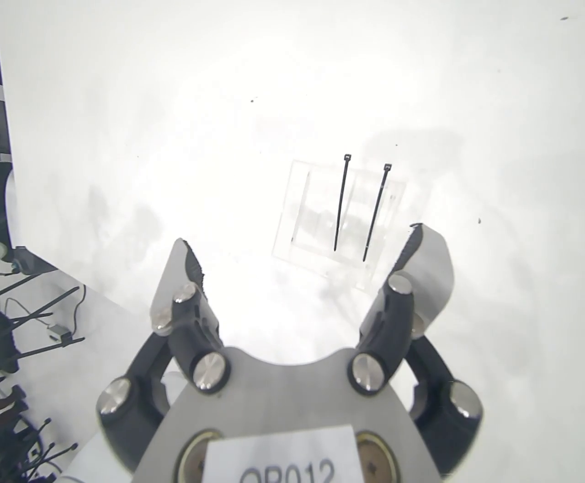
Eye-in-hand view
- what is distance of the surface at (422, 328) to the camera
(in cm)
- Roughly 7.4 centimeters.
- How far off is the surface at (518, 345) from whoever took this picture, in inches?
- Roughly 6.9 inches.
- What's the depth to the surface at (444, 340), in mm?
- Roughly 194 millimeters.
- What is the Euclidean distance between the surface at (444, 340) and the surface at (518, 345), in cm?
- Roughly 5.3 centimeters.
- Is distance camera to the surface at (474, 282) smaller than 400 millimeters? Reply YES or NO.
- YES.
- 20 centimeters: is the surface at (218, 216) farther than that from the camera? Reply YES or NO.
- YES.
